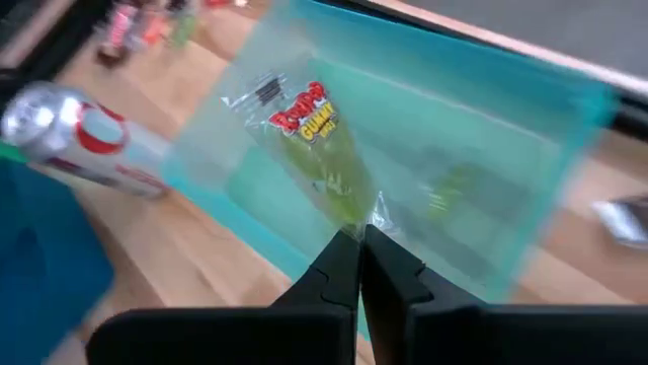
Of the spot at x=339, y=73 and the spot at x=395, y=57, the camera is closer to the spot at x=395, y=57.
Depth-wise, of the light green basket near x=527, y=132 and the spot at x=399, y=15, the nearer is the light green basket near x=527, y=132.
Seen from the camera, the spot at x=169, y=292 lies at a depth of 30.0 cm.
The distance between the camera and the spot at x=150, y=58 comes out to 42.7 cm.
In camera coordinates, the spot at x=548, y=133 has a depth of 22.9 cm.
